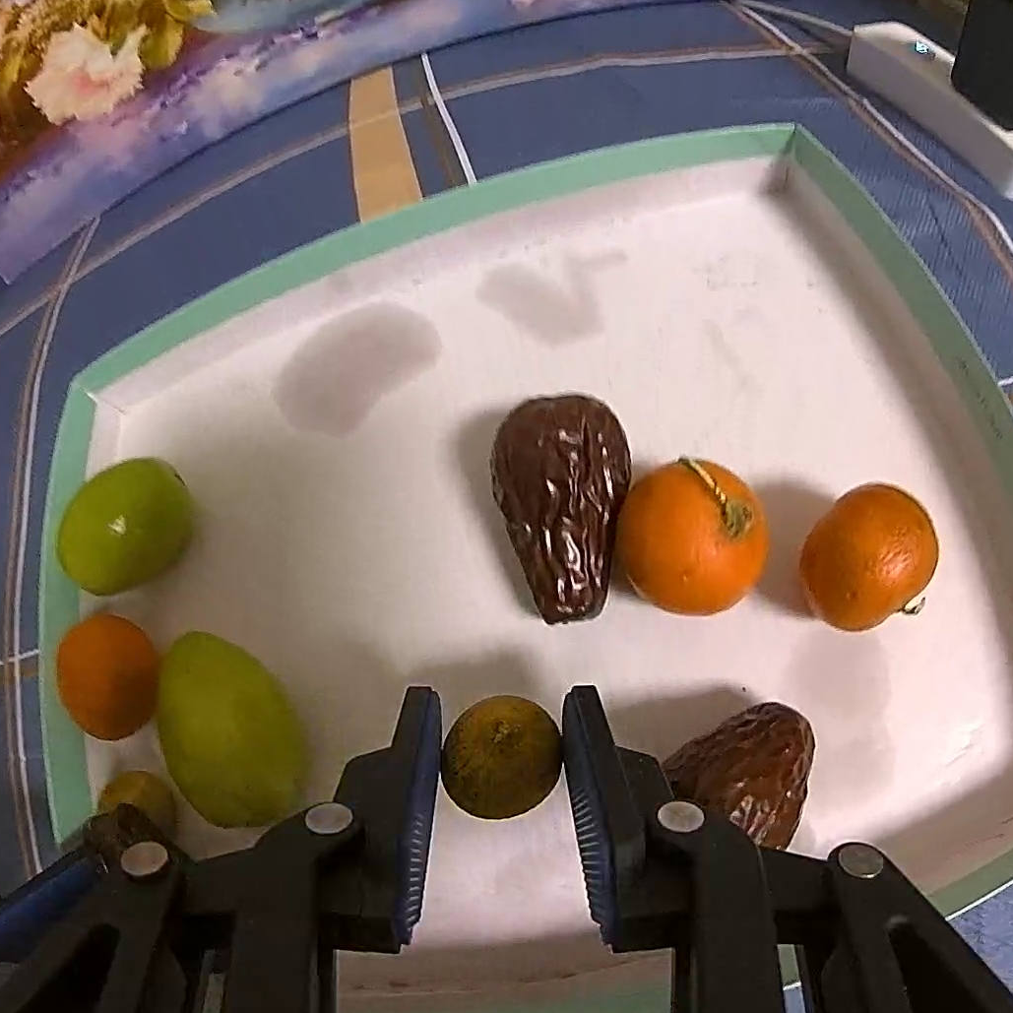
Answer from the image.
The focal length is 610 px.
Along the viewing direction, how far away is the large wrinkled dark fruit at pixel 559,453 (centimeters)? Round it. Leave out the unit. 13
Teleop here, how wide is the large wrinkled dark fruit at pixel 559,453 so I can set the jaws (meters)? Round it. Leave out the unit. 0.03
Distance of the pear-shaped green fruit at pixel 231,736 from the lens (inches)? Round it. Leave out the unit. 5
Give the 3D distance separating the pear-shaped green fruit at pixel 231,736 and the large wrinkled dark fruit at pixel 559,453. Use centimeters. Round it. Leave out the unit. 10
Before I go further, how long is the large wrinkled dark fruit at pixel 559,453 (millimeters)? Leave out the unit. 52
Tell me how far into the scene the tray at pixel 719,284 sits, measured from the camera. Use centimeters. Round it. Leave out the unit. 17
